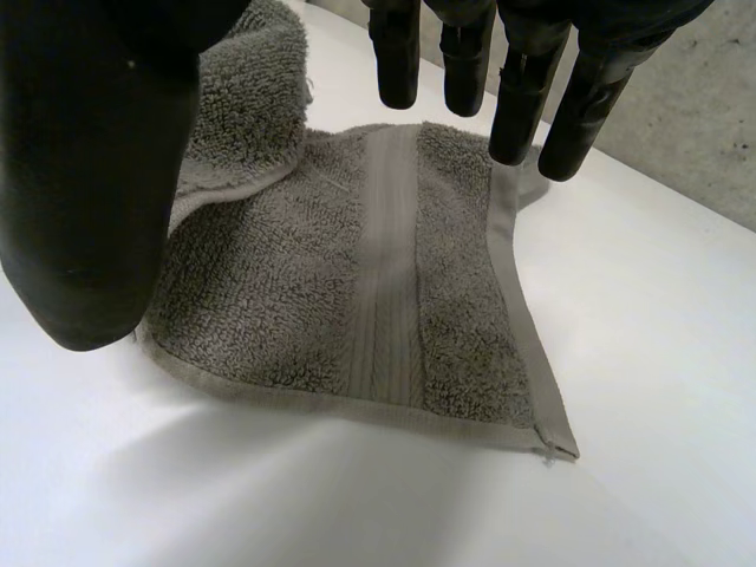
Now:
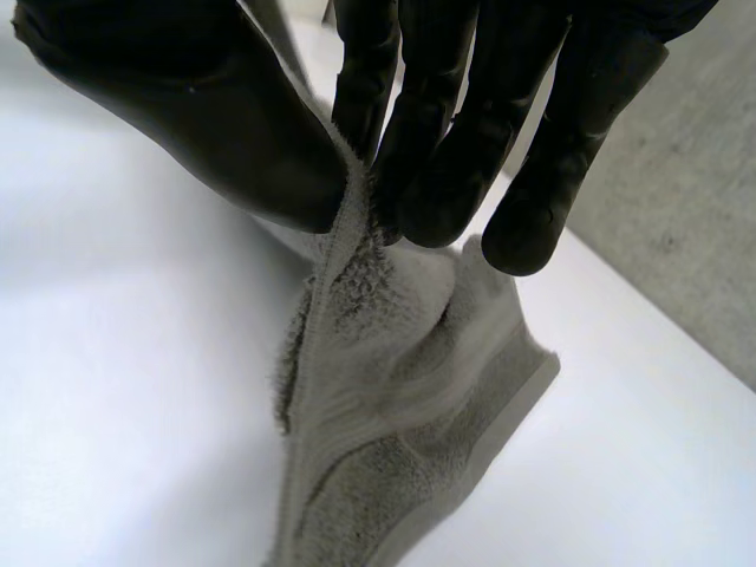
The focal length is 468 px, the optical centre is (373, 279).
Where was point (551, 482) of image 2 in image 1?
[743, 401]
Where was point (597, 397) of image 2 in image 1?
[735, 308]
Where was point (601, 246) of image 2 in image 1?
[660, 170]
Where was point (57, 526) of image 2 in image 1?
[129, 525]
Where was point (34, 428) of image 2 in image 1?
[68, 389]
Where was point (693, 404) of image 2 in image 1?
out of view
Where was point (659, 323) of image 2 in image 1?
[750, 237]
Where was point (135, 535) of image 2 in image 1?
[252, 526]
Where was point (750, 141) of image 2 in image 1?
out of view
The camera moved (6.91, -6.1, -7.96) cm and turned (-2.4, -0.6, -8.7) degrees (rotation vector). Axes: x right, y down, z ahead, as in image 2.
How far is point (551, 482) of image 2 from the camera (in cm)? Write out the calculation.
In image 1: (743, 401)
Lens distortion: small
With the camera's turn undone = (743, 401) rotated by (2.4, 0.6, 8.7) degrees = (725, 436)
Shift in x = 725 − 551 = 174 px
Pixels from centre = 725 − 373 = 352 px
Depth = (focal length × move right − pixels from centre × move ahead) / shift = (468 × 6.91 − 352 × (-7.96)) / 174 = (3233.88 − (-2801.92)) / 174 = 6035.8 / 174 = 34.7 cm
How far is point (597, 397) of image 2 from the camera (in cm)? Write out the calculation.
In image 1: (735, 308)
Lens distortion: small
With the camera's turn undone = (735, 308) rotated by (2.4, 0.6, 8.7) degrees = (734, 344)
Shift in x = 734 − 597 = 137 px
Pixels from centre = 734 − 373 = 361 px
Depth = (focal length × move right − pixels from centre × move ahead) / shift = (468 × 6.91 − 361 × (-7.96)) / 137 = (3233.88 − (-2873.56)) / 137 = 6107.44 / 137 = 44.6 cm
